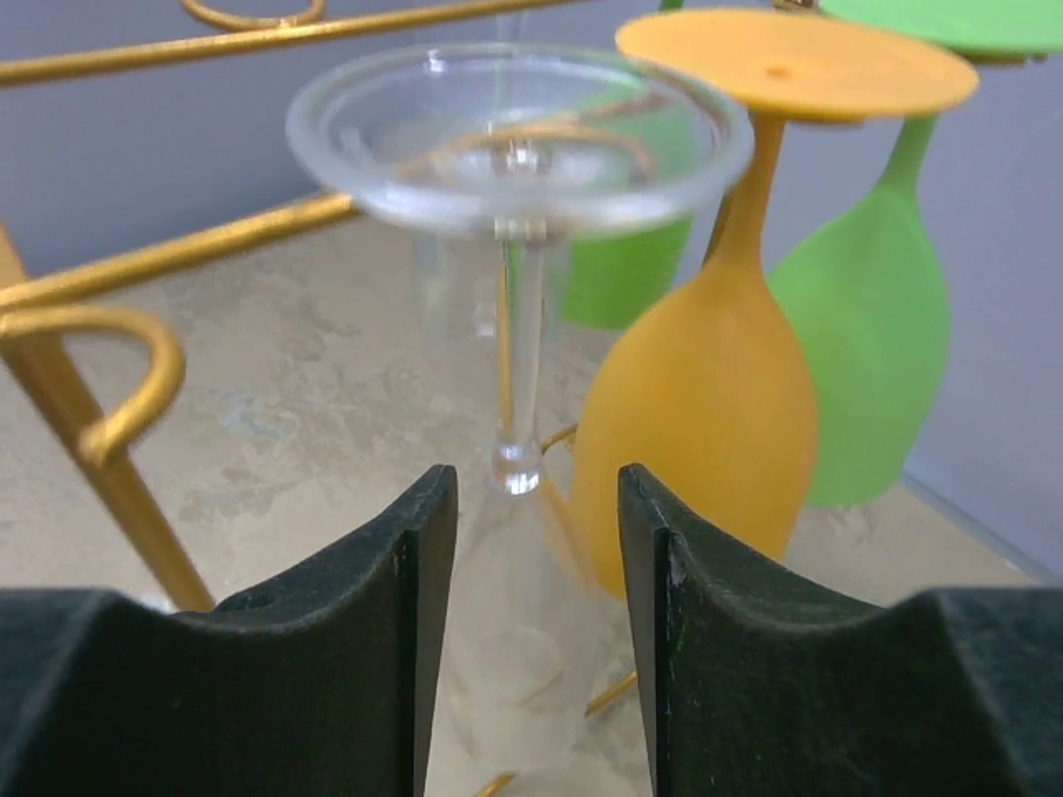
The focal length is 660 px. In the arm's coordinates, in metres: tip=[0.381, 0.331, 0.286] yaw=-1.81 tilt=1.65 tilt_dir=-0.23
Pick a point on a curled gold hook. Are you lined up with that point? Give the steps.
Curled gold hook: at (112, 432)
Going straight down, the gripper lands at: (537, 476)
Error right in the image ≈ -0.050 m
Error up in the image ≈ -0.047 m, after correcting for the viewing angle (in raw pixels, the point is above the landing spot)
Image right, in the arm's axes = (cos(yaw), sin(yaw)) = (cos(-1.81), sin(-1.81)) = (-0.237, -0.972)
Image up, in the arm's axes = (-sin(yaw), cos(yaw)) = (0.972, -0.237)
Move = error right × image right + error up × image up = -0.050 × (-0.237, -0.972) + (-0.047) × (0.972, -0.237) = (-0.034, 0.060) m
New position = tip + move = (0.381, 0.331) + (-0.034, 0.060) = (0.347, 0.391) m
Distance to move = √((-0.034)² + 0.060²) = 0.069 m
Lined up (within 0.02 m)? 0.069 ≥ 0.02, so no
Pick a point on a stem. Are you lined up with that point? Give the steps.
Stem: at (909, 150)
Going straight down, the gripper lands at: (537, 476)
Error right in the image ≈ 0.110 m
Error up in the image ≈ 0.104 m
Image right, in the arm's axes = (cos(yaw), sin(yaw)) = (cos(-1.81), sin(-1.81)) = (-0.237, -0.972)
Image up, in the arm's axes = (-sin(yaw), cos(yaw)) = (0.972, -0.237)
Move = error right × image right + error up × image up = 0.110 × (-0.237, -0.972) + 0.104 × (0.972, -0.237) = (0.075, -0.132) m
New position = tip + move = (0.381, 0.331) + (0.075, -0.132) = (0.456, 0.199) m
Distance to move = √(0.075² + (-0.132)²) = 0.152 m
Lined up (within 0.02 m)? 0.152 ≥ 0.02, so no
